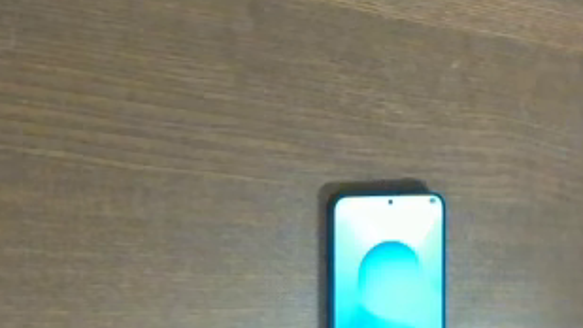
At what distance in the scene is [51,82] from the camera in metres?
0.303

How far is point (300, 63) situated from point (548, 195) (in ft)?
0.647

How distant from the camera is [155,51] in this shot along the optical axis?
0.322m

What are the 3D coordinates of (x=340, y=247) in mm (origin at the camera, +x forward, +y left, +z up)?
(352, -27, -48)

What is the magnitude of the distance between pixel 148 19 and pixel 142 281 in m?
0.138

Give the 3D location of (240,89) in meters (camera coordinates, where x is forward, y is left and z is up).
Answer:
(0.340, 0.029, 0.041)

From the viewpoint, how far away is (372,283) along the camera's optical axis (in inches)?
14.11

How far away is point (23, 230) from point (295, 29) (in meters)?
0.183

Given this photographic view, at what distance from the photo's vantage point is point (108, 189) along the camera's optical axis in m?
0.313

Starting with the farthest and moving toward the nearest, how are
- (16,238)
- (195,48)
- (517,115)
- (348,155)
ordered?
1. (517,115)
2. (348,155)
3. (195,48)
4. (16,238)

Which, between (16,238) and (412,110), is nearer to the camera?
(16,238)

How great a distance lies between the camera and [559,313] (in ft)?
1.389

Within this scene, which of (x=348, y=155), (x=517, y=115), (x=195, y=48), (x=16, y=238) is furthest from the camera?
(x=517, y=115)

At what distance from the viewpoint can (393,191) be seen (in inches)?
14.48

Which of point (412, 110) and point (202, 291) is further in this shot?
point (412, 110)

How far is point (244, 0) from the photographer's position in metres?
0.341

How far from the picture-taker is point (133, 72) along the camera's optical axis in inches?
12.52

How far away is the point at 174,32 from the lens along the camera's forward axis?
32.6 centimetres

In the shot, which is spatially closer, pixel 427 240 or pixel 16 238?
pixel 16 238

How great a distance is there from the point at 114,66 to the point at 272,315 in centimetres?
16.1

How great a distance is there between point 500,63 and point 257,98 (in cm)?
17.1

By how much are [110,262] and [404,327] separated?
0.573 ft

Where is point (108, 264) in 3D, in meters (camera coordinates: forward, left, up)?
(0.312, 0.095, -0.052)
